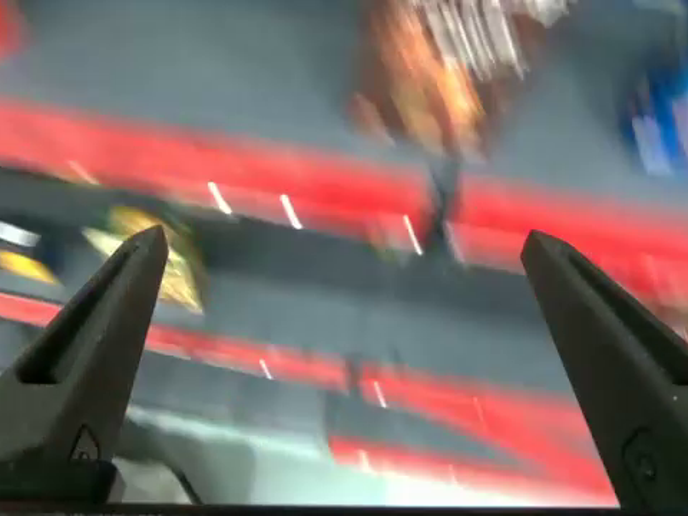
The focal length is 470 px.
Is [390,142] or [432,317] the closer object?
[390,142]

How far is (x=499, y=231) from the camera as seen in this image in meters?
0.33

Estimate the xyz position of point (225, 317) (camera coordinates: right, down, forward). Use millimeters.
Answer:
(-162, 81, 634)

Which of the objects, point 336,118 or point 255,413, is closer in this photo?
point 336,118

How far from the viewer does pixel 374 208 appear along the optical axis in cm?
31.3

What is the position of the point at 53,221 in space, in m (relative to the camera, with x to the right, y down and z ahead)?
(-0.424, -0.053, 0.660)

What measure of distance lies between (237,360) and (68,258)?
0.28m

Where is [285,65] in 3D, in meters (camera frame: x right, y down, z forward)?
(-0.041, -0.135, 0.325)

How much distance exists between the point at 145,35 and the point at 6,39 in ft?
0.30

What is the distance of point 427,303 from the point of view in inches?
26.47

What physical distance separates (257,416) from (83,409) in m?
0.89

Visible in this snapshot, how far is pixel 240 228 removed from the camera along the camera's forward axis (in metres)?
0.70

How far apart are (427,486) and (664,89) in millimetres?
787

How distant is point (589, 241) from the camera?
32.0 cm

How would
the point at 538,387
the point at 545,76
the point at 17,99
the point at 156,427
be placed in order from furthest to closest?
the point at 156,427
the point at 538,387
the point at 545,76
the point at 17,99

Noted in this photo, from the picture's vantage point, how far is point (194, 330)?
623 mm

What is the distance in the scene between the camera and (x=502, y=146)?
1.034ft

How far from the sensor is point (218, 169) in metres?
0.30

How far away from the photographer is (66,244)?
0.65m

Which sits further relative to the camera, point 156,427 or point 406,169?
point 156,427

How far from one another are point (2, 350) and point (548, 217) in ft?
3.43

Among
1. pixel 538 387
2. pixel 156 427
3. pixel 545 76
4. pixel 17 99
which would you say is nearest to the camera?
pixel 17 99

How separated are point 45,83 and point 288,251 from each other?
0.43 metres
